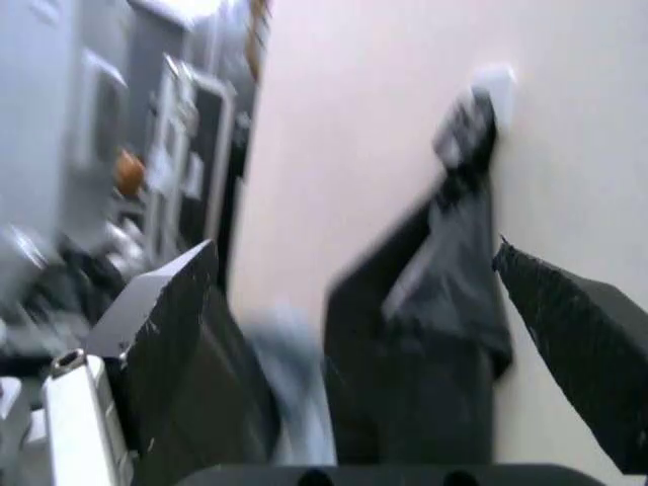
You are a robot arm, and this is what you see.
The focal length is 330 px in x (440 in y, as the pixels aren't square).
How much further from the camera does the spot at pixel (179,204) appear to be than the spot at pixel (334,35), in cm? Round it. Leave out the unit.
61
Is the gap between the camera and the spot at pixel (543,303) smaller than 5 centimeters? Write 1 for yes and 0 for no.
0
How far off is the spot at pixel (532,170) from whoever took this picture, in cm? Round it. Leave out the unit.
32
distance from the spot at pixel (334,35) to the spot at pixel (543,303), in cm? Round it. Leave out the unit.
59
